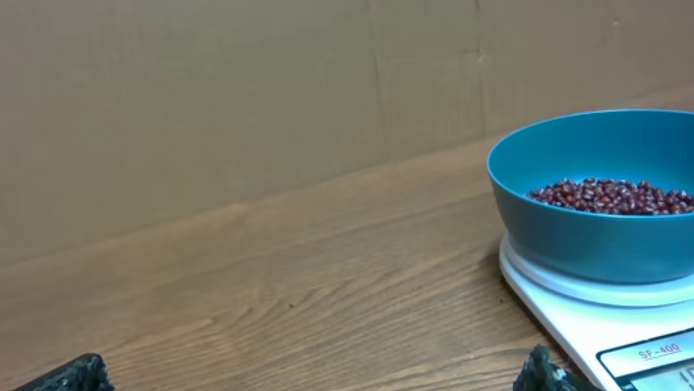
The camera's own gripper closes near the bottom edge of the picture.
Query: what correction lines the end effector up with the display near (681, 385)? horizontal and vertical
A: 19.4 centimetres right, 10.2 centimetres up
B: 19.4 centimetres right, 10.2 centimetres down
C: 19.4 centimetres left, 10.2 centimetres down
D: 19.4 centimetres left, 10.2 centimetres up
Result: B
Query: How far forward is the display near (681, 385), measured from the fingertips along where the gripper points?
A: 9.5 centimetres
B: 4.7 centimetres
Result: A
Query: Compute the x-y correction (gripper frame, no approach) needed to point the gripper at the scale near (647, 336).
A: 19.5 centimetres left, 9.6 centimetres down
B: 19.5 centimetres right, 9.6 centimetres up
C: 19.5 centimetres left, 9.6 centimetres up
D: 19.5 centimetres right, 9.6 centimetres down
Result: D
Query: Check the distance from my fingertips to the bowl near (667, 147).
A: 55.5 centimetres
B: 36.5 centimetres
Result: B
